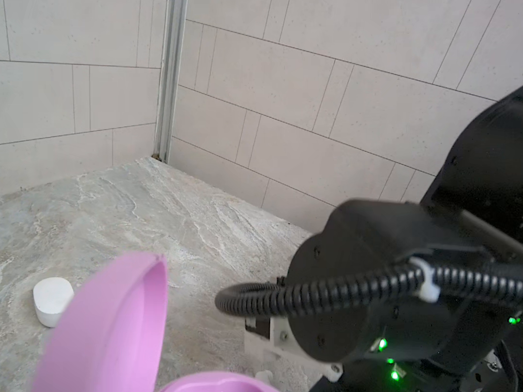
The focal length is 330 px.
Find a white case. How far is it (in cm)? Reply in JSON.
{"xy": [51, 299], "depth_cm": 37.3}
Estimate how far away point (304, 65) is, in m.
0.659
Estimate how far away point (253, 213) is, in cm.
71.8
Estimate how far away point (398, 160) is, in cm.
62.7
